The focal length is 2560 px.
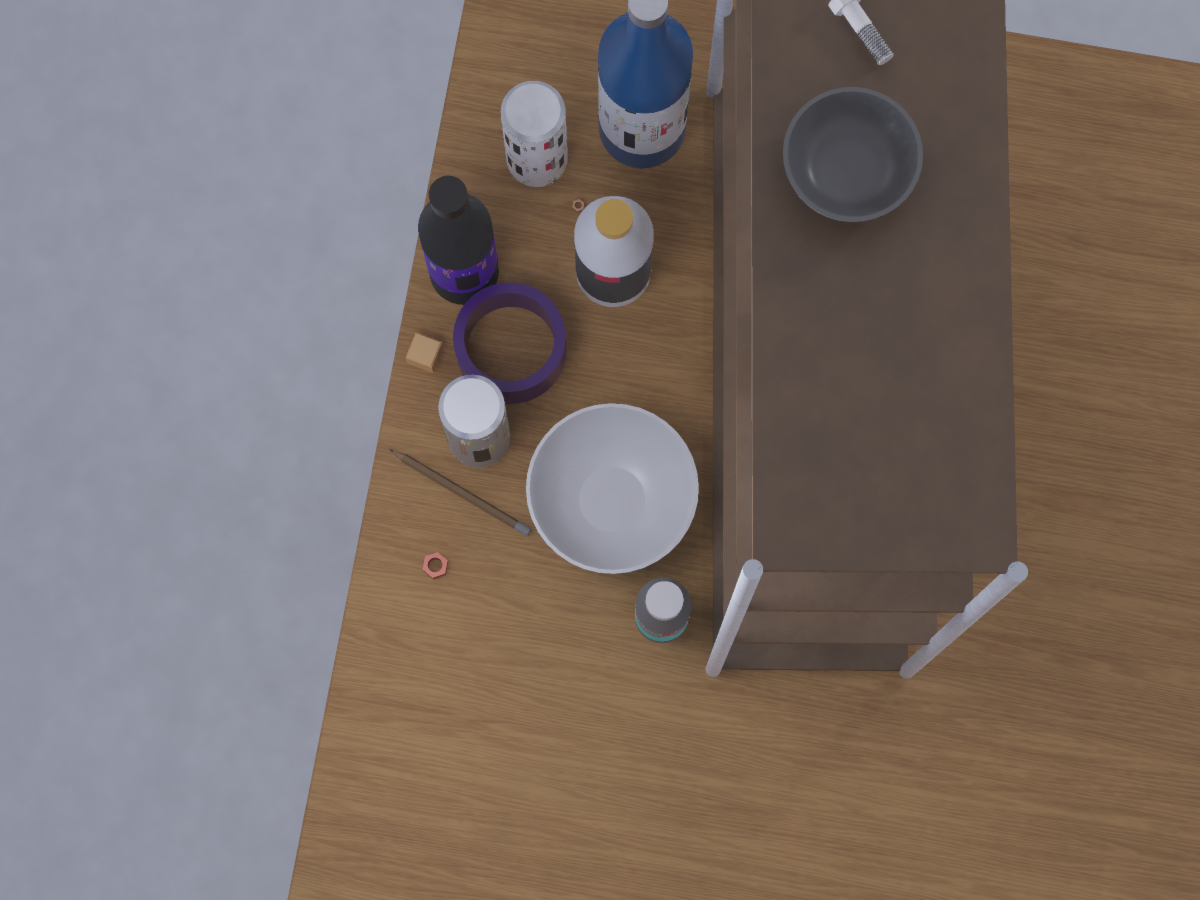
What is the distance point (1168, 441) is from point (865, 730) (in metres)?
0.359

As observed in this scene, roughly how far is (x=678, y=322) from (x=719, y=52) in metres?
0.235

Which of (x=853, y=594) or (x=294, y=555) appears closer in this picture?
(x=853, y=594)

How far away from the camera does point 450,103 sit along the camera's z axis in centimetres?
223.8

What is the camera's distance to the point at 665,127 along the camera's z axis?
212.8cm

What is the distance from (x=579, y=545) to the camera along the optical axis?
214.8cm

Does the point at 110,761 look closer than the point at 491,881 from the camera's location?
No

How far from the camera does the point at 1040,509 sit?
2.169m

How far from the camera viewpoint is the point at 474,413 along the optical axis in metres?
2.049

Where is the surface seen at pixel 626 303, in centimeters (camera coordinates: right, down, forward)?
(2.3, -12.6, 219.9)

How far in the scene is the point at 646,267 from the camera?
6.989 ft

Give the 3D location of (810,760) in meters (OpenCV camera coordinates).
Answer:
(0.175, 0.258, 2.130)

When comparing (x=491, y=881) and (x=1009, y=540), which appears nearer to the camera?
(x=1009, y=540)

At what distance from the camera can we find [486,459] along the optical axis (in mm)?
2140

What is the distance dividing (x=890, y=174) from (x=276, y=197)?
5.557 feet

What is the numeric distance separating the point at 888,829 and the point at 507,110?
26.37 inches

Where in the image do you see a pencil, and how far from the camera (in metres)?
[462,493], 2.165 metres

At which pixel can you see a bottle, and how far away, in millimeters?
[457,241], 2043 millimeters

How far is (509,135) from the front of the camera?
6.904 feet
